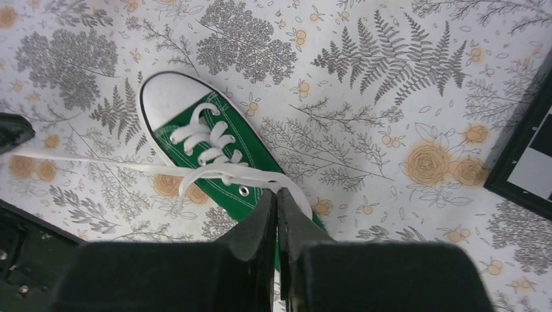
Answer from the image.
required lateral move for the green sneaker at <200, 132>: Left
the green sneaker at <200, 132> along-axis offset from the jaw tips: 135 millimeters
